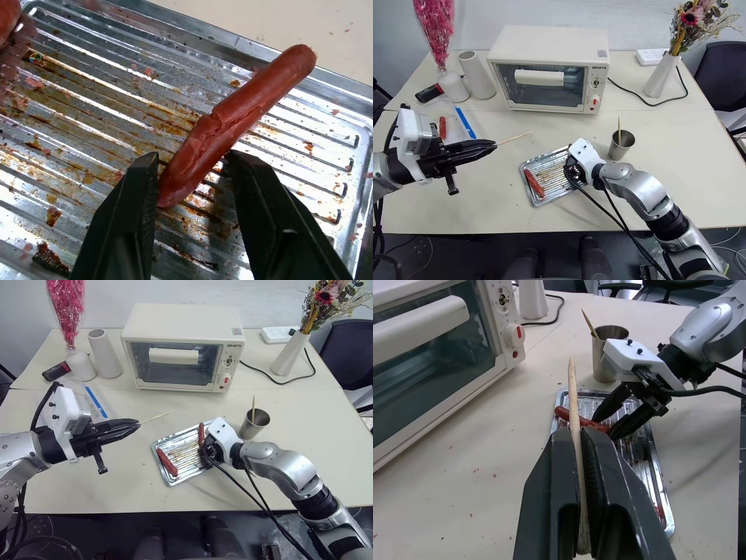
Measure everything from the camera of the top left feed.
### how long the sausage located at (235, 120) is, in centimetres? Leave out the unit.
9.5

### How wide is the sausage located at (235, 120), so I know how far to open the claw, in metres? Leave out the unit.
0.017

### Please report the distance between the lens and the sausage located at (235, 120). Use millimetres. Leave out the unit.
99

